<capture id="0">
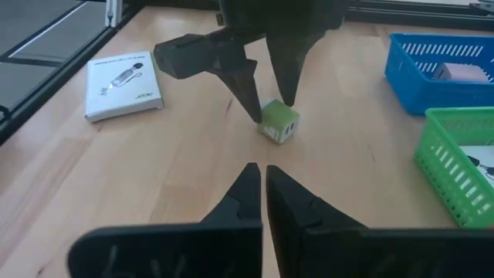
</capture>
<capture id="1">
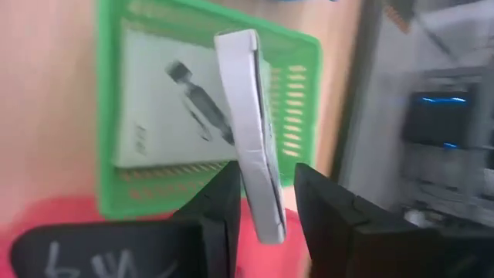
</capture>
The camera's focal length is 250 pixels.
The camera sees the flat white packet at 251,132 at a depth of 85 mm.
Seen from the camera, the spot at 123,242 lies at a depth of 35 mm.
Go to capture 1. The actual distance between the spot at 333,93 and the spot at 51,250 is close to 303 mm.
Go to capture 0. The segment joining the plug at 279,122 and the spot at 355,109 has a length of 124 mm.
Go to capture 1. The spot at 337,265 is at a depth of 65 mm.
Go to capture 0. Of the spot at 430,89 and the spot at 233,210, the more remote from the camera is the spot at 430,89.
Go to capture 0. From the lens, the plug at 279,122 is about 254 mm away.
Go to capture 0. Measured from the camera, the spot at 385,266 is 38 mm away.
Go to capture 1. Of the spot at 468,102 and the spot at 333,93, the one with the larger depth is the spot at 468,102.
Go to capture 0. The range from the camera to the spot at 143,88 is 309 mm.
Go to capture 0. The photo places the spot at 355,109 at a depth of 316 mm.
